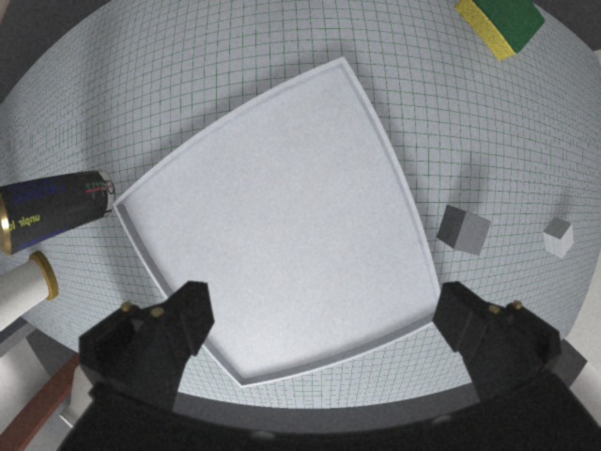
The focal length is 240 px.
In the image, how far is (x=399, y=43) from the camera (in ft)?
0.488

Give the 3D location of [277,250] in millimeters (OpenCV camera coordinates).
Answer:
(-19, 21, 198)

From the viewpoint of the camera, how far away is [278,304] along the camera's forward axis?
212mm

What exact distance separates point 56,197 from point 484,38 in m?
0.412

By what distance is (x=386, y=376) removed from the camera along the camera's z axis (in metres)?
0.239

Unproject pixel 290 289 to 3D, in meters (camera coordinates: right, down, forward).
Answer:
(-0.009, 0.058, 0.207)

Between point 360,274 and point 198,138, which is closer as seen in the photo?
point 198,138

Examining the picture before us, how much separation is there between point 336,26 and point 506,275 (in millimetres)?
311

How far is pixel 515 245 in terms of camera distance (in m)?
0.188

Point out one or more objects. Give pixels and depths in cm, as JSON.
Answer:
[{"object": "block", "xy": [463, 230], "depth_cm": 15.7}, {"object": "tray", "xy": [289, 230], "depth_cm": 19.3}, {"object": "can", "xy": [52, 207], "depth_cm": 11.3}]

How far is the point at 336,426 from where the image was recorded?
4.024 feet

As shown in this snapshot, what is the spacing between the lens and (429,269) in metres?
0.187

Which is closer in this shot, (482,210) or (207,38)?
(207,38)

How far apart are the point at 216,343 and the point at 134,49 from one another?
333mm

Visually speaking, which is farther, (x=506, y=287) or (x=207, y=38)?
(x=506, y=287)

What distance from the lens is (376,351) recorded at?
0.747 feet

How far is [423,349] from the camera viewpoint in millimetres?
226

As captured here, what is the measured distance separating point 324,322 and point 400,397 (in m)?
0.194
